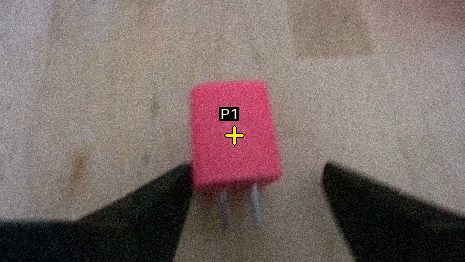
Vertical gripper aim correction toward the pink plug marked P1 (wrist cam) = up
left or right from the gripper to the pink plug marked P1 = left
